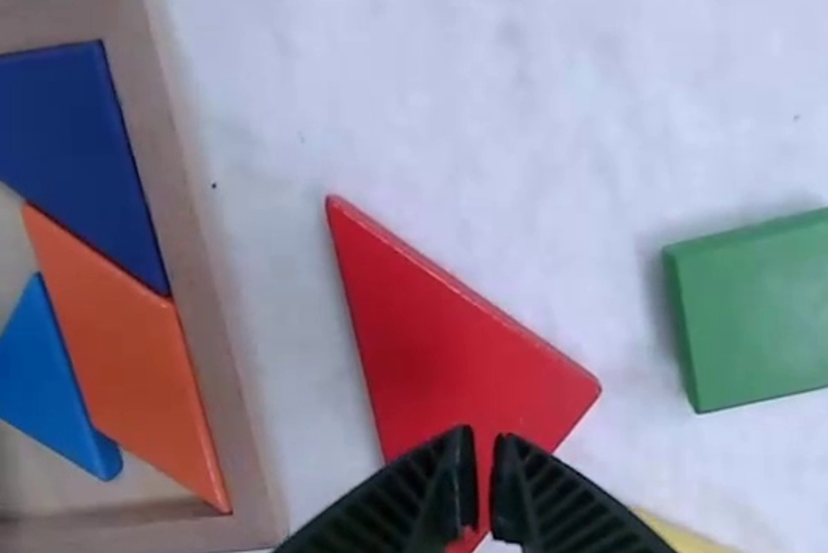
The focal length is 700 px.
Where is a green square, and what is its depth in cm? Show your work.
Pixel: (763, 296)
Endpoints: (752, 226), (787, 393)
Size in pixels = √((787 − 752)² + (393 − 226)²) = 171 px
Actual size ≈ 3.5 cm
Distance = focal length × actual size / size in pixels = 700 × 3.5 / 171 = 14.3 cm
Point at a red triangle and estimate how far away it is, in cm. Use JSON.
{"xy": [449, 362], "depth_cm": 14.6}
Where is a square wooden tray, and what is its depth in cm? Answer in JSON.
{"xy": [61, 517], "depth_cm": 16.6}
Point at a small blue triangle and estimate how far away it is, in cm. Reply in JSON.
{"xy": [39, 401], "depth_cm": 15.0}
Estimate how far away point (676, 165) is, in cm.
14.2
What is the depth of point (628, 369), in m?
0.155
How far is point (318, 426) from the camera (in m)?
0.161
